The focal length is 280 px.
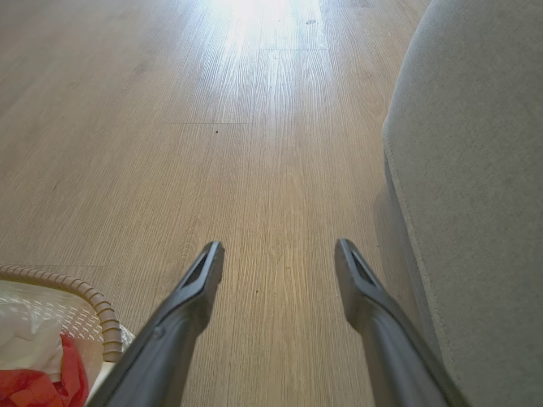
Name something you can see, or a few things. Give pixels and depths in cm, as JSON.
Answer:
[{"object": "grey seat", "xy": [525, 197], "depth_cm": 14.4}]

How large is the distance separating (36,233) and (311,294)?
16.50 inches

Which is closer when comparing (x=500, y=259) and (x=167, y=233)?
(x=500, y=259)

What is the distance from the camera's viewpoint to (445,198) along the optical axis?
213 mm

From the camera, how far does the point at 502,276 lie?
6.21 inches

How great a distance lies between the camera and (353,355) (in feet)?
1.020

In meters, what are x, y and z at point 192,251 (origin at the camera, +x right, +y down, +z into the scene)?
(-0.111, 0.067, 0.394)

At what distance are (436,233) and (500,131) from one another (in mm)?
92

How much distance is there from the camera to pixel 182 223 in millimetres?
420

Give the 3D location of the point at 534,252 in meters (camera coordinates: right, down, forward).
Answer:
(0.135, 0.025, 0.138)

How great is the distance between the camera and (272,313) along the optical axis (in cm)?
34.0

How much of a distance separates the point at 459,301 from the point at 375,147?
353mm

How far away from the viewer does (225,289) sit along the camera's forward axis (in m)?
0.362

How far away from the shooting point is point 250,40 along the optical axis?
75.7 cm

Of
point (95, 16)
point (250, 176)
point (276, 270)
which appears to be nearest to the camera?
point (276, 270)

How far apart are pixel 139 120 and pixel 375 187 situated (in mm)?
476

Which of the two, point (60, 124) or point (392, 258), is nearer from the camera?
point (392, 258)

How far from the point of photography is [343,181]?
457mm
